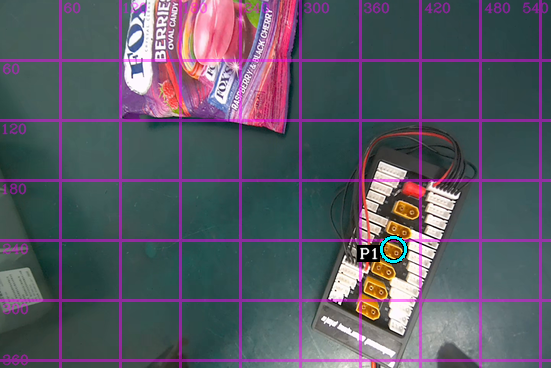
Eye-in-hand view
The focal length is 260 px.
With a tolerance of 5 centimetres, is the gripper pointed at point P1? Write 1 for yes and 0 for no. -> 0
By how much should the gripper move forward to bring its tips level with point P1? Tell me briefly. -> Approximately 8.8 centimetres.
